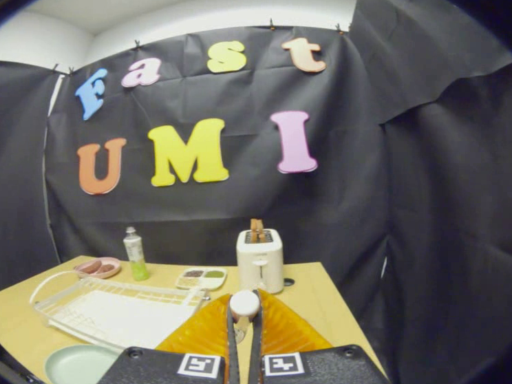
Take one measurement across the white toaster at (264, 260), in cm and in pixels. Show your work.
Real size ≈ 12.0 cm
Edges: (237, 262), (282, 260)
Size in pixels = √((282 − 237)² + (262 − 260)²) = 45 px
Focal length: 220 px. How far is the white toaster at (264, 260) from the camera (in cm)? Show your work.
Distance = focal length × real size ÷ size in pixels = 220 × 12.0 ÷ 45 = 58.7 cm
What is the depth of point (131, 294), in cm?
54.8
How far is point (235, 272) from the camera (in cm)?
77.4
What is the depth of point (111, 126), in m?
0.880
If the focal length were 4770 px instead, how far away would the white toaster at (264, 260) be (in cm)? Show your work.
Distance = focal length × real size ÷ size in pixels = 4770 × 12.0 ÷ 45 = 1272.0 cm
